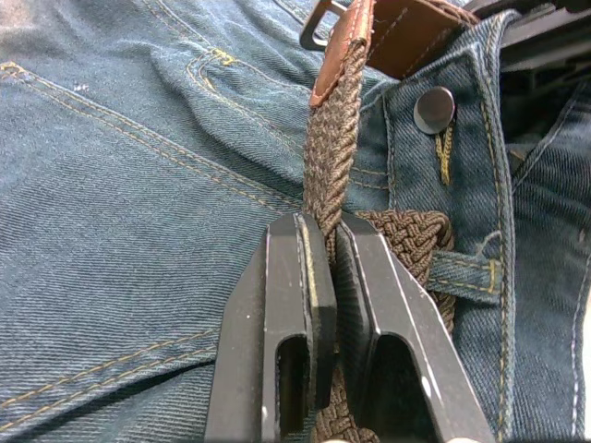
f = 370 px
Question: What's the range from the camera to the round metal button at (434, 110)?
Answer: 5.0 inches.

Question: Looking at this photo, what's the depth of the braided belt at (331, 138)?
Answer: 3.6 inches.

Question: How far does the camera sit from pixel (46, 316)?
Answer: 4.4 inches.

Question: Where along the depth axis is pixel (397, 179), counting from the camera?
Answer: 5.4 inches.

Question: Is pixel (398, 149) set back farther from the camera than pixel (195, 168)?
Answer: No.

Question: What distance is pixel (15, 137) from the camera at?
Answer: 6.3 inches.

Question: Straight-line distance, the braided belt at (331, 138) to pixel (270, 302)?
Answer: 1.8 inches.

